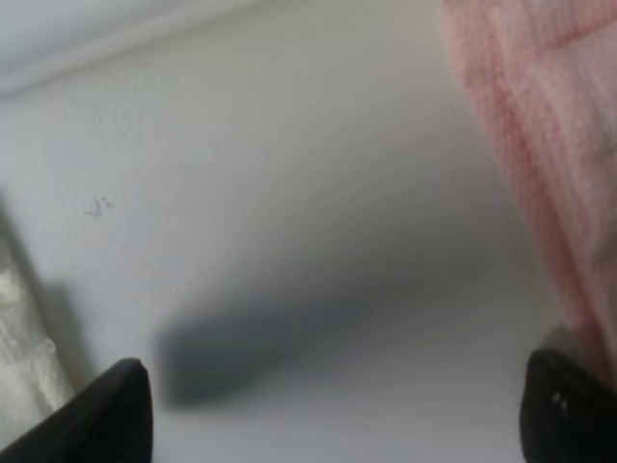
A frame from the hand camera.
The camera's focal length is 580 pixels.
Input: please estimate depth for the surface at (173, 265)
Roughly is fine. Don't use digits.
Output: one hundred eighteen millimetres
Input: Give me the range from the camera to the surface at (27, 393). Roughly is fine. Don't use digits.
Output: one hundred thirty-one millimetres
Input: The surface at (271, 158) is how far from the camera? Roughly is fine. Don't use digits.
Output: one hundred nine millimetres
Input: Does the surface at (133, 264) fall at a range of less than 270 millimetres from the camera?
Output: yes
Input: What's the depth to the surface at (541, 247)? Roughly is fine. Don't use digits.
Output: one hundred eleven millimetres
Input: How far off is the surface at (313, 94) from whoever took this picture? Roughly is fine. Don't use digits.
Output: one hundred five millimetres
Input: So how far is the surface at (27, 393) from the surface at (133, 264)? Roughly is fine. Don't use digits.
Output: forty-one millimetres
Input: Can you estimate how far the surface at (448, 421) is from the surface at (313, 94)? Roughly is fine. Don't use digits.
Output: seventy-five millimetres
